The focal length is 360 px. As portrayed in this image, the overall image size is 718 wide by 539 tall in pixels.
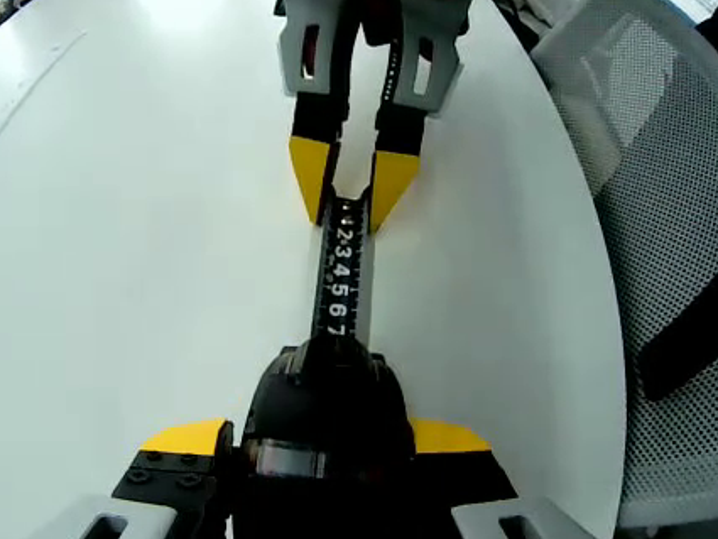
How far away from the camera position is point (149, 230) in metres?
0.185

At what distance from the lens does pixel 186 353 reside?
15.8cm

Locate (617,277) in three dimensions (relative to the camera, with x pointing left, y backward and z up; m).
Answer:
(-0.201, -0.223, -0.008)

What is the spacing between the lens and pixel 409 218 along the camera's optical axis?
0.204 m

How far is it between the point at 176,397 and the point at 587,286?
9.60 inches

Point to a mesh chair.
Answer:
(717, 286)

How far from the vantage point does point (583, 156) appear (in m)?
0.273

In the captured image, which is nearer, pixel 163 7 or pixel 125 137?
pixel 125 137

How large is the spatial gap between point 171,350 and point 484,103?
0.925ft

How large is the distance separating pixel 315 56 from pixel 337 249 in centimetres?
9.8

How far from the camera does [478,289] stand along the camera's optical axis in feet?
0.618

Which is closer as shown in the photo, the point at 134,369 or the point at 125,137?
the point at 134,369

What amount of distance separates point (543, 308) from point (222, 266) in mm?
182

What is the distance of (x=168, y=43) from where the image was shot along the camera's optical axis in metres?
0.278

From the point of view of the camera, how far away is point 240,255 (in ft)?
0.602

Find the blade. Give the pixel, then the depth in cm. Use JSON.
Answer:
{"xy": [337, 283], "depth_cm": 17.6}

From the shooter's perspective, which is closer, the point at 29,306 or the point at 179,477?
the point at 179,477

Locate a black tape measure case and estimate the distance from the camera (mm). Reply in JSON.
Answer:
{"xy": [316, 460], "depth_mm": 72}

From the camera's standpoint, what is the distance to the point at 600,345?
7.14 inches

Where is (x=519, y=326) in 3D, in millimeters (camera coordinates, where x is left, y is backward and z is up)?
(-89, -182, -32)
